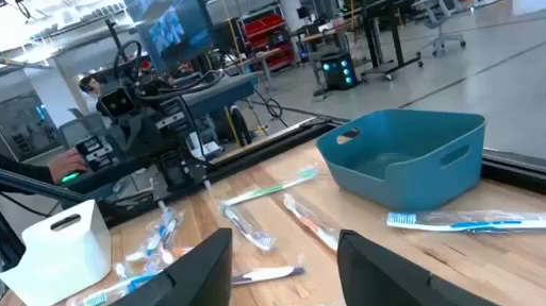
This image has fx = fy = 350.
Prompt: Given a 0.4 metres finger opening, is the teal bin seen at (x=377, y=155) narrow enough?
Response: yes

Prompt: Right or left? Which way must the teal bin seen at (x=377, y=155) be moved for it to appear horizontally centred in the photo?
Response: left

